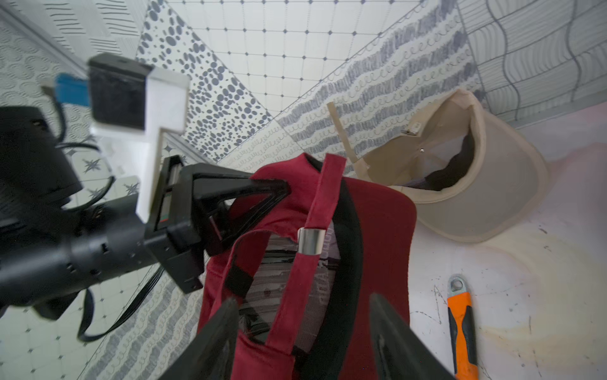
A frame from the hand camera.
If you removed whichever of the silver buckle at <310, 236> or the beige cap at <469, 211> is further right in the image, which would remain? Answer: The silver buckle.
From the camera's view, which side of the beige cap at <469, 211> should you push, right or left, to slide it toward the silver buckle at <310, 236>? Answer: Right.
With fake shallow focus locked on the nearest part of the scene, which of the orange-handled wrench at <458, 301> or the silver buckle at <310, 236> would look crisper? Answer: The silver buckle.
